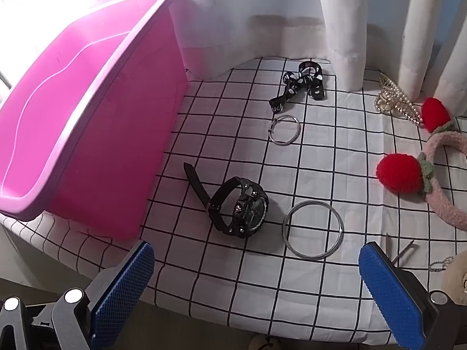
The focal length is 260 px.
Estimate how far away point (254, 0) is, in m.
0.357
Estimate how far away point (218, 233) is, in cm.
29.9
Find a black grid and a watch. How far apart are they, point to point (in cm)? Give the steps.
Black grid: at (251, 284), depth ≈ 26.4 cm
Watch: at (251, 207), depth ≈ 27.2 cm
Difference in the image plane ≈ 8.7 cm
Depth difference = 27.2 − 26.4 = 0.8 cm
Total distance = √(difference in the image plane² + depth difference²) = √(8.7² + 0.8²) = 8.7 cm
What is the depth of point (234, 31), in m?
0.375
